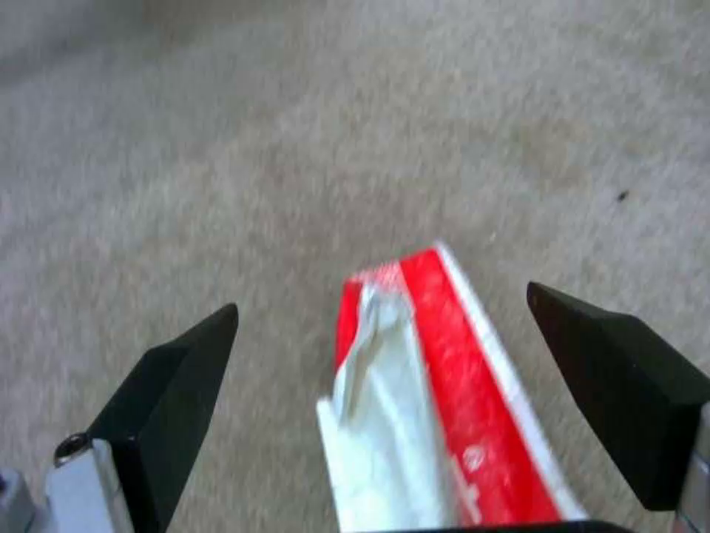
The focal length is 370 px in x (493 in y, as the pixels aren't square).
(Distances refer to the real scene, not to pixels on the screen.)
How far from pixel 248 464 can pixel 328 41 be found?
10.98 inches

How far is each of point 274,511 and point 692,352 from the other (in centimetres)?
21.3

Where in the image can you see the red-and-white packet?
(436, 414)

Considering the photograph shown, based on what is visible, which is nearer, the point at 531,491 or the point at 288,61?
the point at 531,491

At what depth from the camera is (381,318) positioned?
164 millimetres

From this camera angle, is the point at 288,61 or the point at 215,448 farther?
the point at 288,61

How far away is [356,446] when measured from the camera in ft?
0.511

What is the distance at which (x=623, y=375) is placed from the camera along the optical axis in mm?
84

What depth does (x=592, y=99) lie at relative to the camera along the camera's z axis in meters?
0.271

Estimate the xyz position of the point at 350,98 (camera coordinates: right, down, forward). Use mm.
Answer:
(-4, -100, 296)

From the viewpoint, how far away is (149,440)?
2.97 inches

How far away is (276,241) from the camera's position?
236 mm

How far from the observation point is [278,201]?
0.251 meters

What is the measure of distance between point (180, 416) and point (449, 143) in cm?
22.6

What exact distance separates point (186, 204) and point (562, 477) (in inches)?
10.00

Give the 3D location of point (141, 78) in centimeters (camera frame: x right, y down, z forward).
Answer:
(-19.7, -12.8, 33.5)

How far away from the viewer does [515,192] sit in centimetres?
23.8
